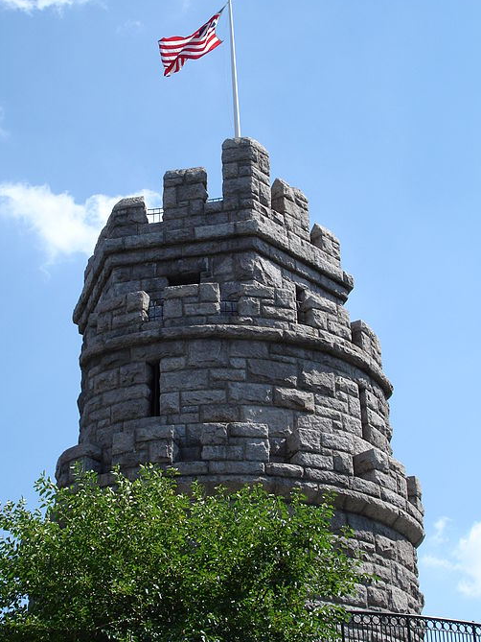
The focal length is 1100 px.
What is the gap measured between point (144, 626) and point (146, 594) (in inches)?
17.5

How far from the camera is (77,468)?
13414mm

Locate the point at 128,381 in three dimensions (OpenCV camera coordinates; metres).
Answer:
(-1.67, 0.90, 16.45)

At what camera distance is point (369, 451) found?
1645 cm

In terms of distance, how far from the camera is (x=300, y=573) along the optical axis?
1185cm

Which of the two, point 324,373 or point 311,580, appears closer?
point 311,580

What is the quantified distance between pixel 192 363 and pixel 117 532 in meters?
4.60

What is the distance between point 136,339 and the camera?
16.5 metres

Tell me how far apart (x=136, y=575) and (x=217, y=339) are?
5.34m

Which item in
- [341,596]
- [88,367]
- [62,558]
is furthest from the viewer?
[88,367]

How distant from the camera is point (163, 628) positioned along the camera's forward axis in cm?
1103

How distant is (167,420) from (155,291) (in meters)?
2.47

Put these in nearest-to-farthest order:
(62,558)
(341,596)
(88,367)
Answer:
(62,558)
(341,596)
(88,367)

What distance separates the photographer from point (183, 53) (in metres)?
21.0

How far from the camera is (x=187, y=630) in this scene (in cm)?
1088

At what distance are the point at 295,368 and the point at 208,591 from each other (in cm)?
567

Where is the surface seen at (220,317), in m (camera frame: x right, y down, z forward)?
(-0.29, -0.06, 16.33)

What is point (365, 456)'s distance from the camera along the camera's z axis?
16.4m

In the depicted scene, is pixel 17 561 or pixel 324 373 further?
pixel 324 373

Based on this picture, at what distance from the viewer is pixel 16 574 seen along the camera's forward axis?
1215 cm

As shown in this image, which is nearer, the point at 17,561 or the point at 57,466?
the point at 17,561

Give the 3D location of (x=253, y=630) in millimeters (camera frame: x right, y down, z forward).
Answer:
(131, 3157, 11310)

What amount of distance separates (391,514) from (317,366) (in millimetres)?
2474
